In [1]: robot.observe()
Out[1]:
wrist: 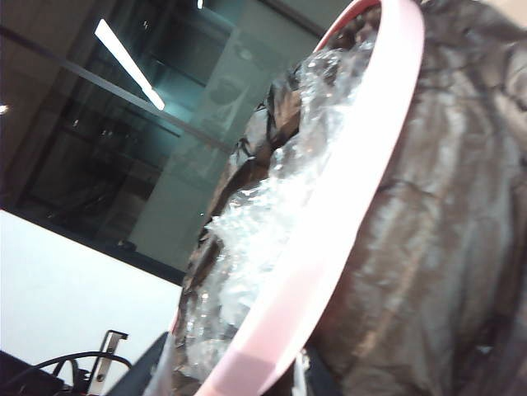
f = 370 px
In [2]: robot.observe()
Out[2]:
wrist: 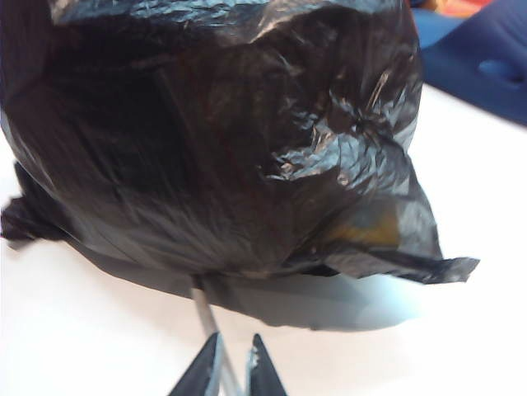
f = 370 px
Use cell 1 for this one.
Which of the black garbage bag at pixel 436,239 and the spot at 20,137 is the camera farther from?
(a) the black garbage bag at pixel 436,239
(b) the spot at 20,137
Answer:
(b)
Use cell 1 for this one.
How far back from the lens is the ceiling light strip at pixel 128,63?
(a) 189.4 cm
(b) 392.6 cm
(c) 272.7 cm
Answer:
(c)
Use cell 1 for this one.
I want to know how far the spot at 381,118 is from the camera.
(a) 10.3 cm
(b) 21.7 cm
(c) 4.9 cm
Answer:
(a)
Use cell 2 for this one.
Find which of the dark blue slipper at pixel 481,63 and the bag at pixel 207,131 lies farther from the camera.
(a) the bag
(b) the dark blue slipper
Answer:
(b)
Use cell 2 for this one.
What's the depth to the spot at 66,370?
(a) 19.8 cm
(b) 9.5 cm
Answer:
(a)
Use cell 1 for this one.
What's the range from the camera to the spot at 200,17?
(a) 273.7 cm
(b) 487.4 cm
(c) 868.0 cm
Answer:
(a)
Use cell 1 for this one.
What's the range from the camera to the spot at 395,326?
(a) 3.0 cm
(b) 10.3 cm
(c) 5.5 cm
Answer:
(b)
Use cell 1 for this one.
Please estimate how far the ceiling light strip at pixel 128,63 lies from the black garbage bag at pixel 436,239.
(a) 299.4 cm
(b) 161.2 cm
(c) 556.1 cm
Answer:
(a)
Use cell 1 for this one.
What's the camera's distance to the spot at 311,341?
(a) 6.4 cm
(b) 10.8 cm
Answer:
(b)
